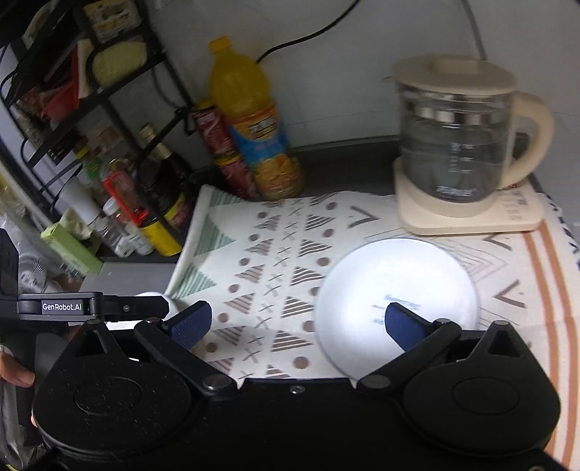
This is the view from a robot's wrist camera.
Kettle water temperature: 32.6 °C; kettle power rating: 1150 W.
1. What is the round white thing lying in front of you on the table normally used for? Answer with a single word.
Eating
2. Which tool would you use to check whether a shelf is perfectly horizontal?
A spirit level
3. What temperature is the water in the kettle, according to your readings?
32.6 °C
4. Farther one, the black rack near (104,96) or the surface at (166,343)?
black rack near (104,96)
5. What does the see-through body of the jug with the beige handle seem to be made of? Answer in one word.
Glass
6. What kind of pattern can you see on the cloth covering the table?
It has rows of striped triangles along with small crosses and zigzag lines.
